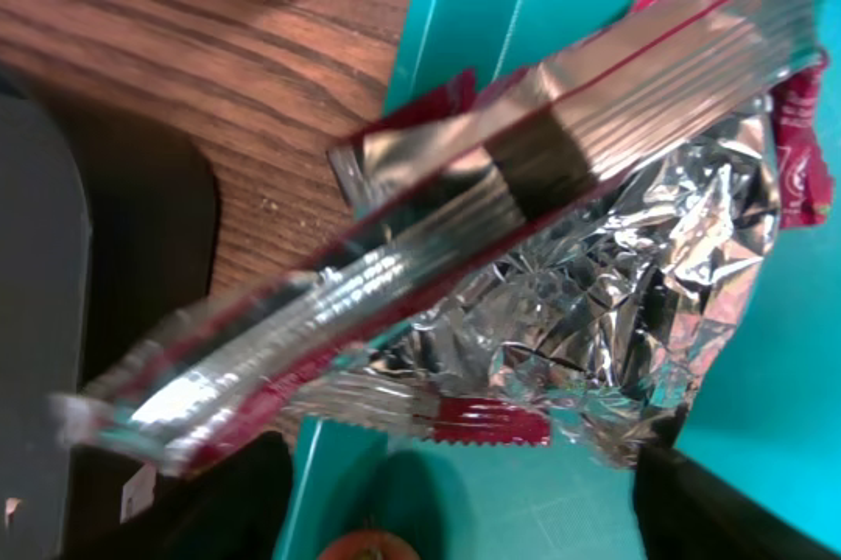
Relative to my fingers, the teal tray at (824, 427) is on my right.
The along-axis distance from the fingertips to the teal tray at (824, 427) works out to 0.009 m.
